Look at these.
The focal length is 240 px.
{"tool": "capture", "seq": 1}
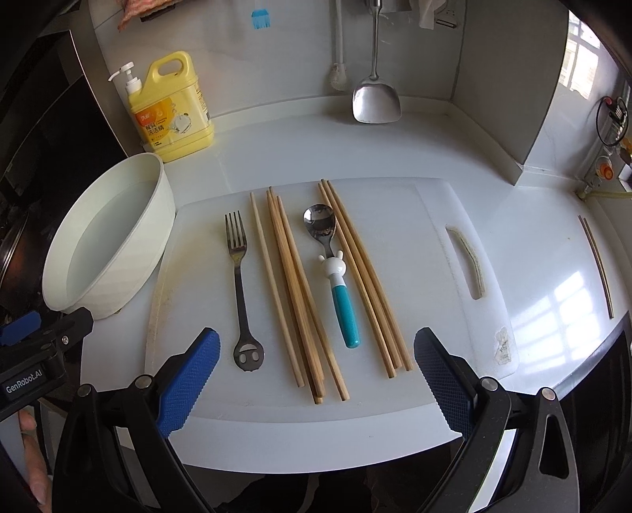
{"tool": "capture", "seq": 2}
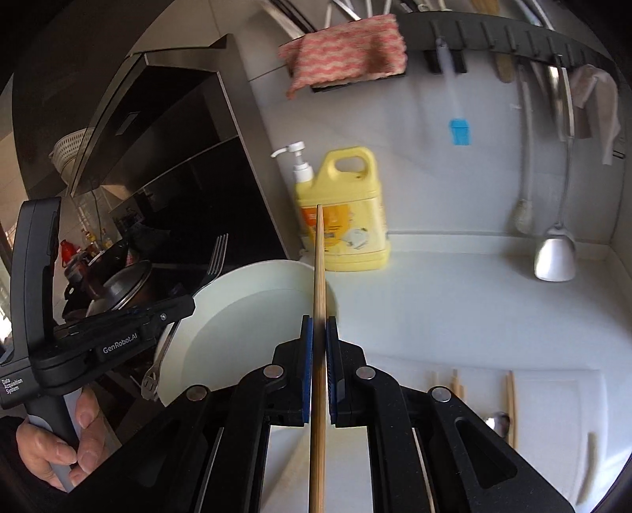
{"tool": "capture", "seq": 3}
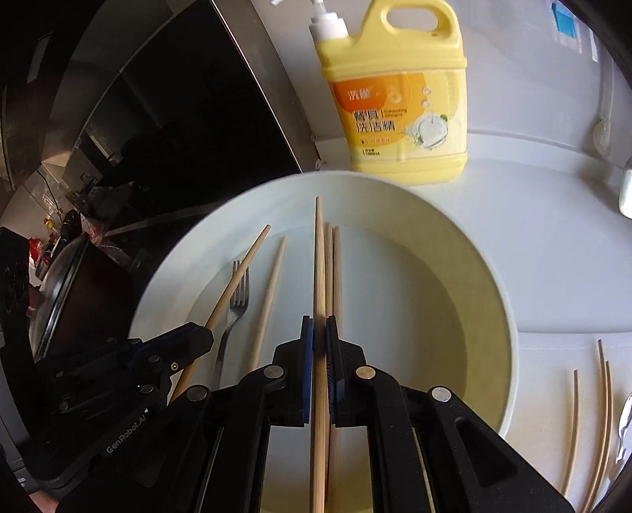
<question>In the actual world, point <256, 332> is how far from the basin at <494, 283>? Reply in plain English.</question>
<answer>approx 17.8 cm</answer>
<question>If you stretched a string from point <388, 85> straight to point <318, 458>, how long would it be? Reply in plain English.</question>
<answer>Approximately 26.1 cm.</answer>
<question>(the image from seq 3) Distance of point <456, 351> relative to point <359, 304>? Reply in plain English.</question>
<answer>8.2 cm</answer>
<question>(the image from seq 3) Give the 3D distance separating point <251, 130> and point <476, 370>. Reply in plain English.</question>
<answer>Approximately 31.0 cm.</answer>
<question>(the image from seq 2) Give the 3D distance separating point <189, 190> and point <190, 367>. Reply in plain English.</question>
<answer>Straight line: 38.3 cm.</answer>
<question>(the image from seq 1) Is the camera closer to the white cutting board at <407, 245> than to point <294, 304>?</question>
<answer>no</answer>
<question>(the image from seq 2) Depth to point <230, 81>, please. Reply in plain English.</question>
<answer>30.9 cm from the camera.</answer>
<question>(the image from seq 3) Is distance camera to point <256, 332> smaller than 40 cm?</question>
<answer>yes</answer>
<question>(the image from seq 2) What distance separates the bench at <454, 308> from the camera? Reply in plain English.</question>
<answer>It's roughly 31.6 cm from the lens.</answer>
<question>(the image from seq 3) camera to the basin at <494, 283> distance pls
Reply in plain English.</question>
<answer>Its depth is about 10.2 cm.</answer>
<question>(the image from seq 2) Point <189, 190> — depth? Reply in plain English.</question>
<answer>The camera is 48.1 cm from point <189, 190>.</answer>
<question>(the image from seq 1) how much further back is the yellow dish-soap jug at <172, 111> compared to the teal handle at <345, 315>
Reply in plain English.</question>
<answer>11.8 cm.</answer>
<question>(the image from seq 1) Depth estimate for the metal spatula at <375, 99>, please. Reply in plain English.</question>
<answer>I'd say 35.7 cm.</answer>
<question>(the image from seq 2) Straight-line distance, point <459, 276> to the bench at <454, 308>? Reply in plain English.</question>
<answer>Around 7.7 cm, point to point.</answer>
